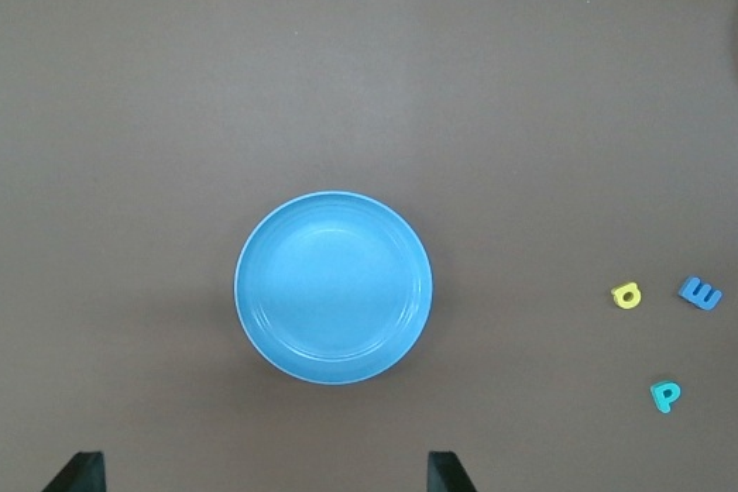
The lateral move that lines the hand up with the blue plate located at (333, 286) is 4.2 centimeters right.
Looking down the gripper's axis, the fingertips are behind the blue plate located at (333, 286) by 40.2 centimeters.
